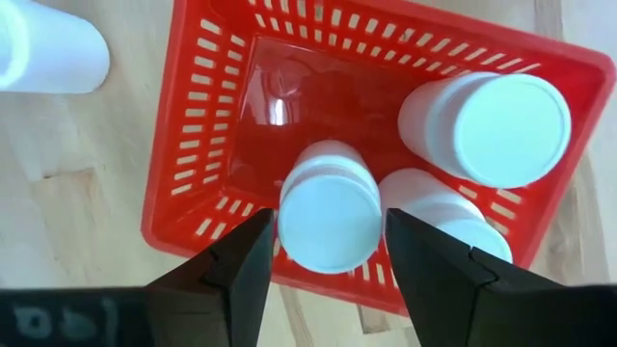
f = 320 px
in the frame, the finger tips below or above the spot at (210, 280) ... above
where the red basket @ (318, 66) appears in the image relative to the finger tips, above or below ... above
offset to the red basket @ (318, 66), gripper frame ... 5 mm to the left, 49 mm up, 75 mm forward
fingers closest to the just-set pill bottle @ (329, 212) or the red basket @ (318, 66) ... just-set pill bottle
